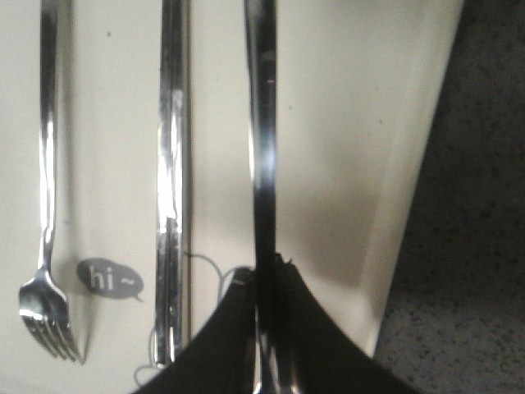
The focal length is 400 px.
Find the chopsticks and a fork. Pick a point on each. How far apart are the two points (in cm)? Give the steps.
Chopsticks: at (171, 163), depth ≈ 16.2 cm
Fork: at (47, 163), depth ≈ 17.4 cm
Difference in the image plane ≈ 5.5 cm
Depth difference = 17.4 - 16.2 = 1.2 cm
Distance = √(difference in the image plane² + depth difference²) = √(5.5² + 1.2²) = 5.6 cm
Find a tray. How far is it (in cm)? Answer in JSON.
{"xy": [344, 123], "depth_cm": 14.4}
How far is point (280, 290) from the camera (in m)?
0.097
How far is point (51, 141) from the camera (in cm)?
17.1
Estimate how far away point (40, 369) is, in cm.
19.9
